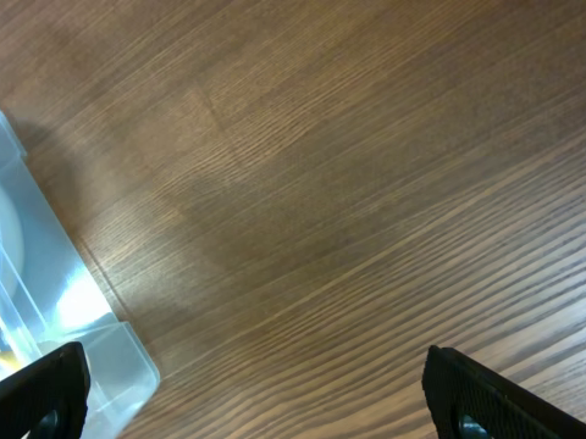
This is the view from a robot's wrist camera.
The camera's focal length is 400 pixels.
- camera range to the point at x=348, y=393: 34.1 centimeters.
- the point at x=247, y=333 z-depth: 35.4 centimeters.
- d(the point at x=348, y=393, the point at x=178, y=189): 23.5 centimeters.
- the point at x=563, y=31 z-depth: 31.6 centimeters.
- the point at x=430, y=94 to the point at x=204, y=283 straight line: 25.4 centimeters.
